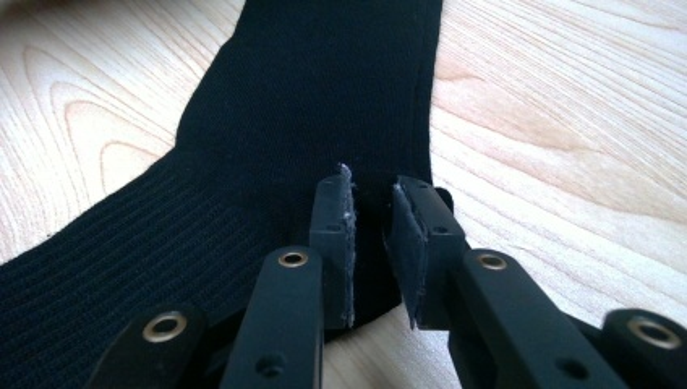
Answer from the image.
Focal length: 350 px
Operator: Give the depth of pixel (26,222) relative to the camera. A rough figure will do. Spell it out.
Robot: Twelve centimetres.
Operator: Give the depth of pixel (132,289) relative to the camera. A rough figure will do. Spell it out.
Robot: Nine centimetres.
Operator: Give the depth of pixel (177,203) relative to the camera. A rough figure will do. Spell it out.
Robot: Ten centimetres.
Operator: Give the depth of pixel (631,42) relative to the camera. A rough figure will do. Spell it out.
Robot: Sixteen centimetres.
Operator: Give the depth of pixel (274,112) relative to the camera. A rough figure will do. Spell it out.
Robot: Thirteen centimetres.
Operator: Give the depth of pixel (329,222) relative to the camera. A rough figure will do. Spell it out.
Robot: Eight centimetres.
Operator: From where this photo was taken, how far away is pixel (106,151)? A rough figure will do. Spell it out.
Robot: Thirteen centimetres.
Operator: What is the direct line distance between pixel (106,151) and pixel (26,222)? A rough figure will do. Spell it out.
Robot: Three centimetres.
